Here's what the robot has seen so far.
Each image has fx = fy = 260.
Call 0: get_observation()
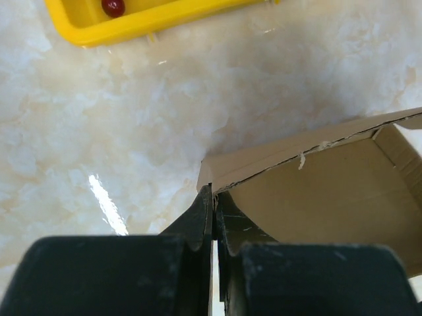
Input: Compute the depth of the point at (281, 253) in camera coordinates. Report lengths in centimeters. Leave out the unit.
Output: 3.3
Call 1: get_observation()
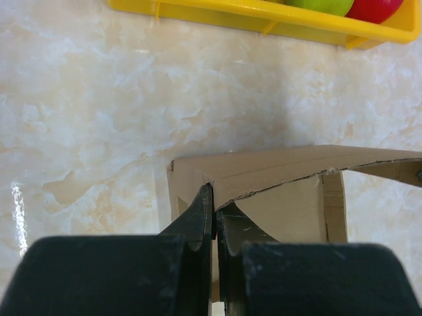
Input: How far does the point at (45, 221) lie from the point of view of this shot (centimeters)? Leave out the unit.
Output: 24.3
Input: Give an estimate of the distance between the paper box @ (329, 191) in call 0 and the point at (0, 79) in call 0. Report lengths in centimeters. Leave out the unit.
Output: 34.0
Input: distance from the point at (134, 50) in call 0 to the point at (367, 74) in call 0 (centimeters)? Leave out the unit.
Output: 24.7
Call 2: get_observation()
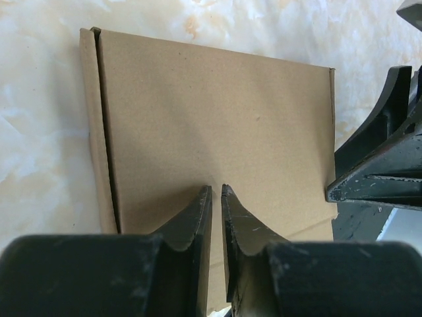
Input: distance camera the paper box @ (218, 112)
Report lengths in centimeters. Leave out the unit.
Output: 16.4
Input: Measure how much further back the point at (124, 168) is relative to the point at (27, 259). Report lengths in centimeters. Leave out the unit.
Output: 9.8
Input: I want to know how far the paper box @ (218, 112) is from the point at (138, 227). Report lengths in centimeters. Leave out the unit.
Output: 8.3
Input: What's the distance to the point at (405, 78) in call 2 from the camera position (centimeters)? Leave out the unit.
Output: 21.8
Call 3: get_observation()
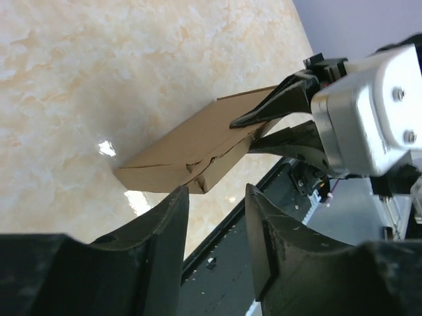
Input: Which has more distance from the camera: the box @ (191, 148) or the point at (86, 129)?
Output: point at (86, 129)
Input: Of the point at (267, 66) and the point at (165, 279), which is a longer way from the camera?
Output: point at (267, 66)
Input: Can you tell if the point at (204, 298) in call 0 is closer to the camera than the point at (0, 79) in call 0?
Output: Yes
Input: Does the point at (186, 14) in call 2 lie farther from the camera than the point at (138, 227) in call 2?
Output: Yes
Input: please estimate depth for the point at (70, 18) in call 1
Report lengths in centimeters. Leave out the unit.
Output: 25.2
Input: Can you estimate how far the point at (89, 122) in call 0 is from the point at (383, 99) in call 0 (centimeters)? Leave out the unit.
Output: 31.5
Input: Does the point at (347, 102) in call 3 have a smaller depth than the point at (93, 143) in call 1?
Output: Yes
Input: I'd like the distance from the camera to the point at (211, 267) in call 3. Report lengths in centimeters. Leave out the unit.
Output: 36.2
